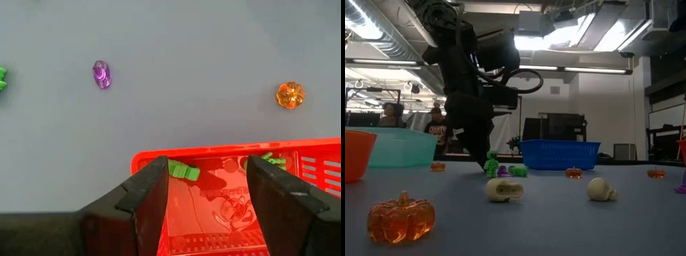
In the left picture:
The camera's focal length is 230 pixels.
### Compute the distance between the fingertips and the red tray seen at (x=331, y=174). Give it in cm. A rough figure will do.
Distance is 12 centimeters.

